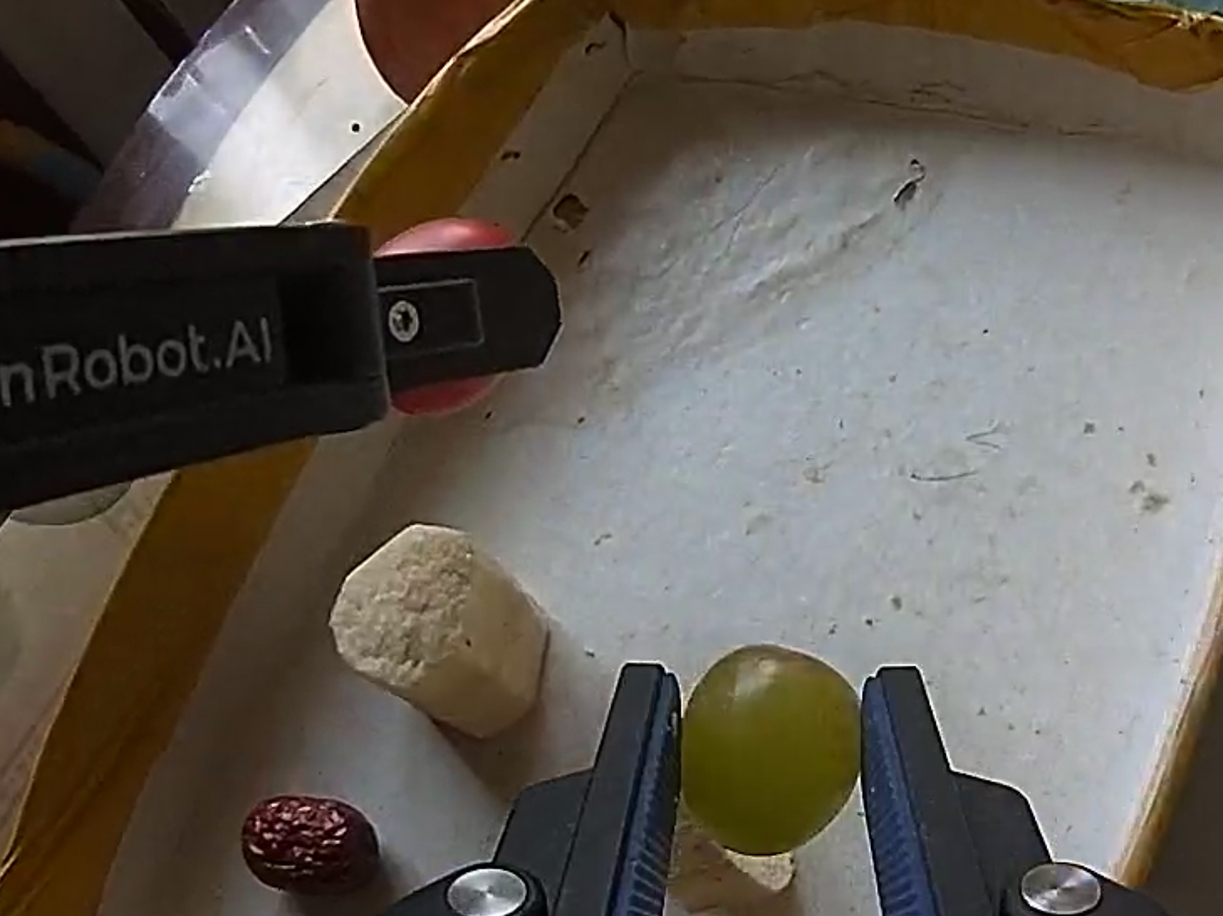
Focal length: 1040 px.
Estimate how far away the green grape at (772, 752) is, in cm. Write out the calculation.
True size ≈ 2.6 cm
Endpoints: (772, 646), (772, 856)
Apparent size = 856 - 646 = 210 px
Distance from the camera = focal length * true size / apparent size = 1040 * 2.6 / 210 = 12.9 cm
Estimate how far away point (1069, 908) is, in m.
0.07
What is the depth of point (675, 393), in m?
0.22
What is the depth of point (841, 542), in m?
0.19
